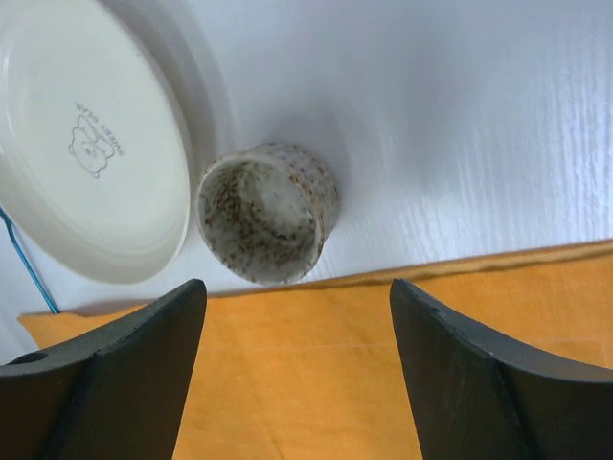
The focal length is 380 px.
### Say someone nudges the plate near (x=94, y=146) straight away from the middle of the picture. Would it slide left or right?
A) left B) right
A

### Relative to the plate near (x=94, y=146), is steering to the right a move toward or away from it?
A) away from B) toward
A

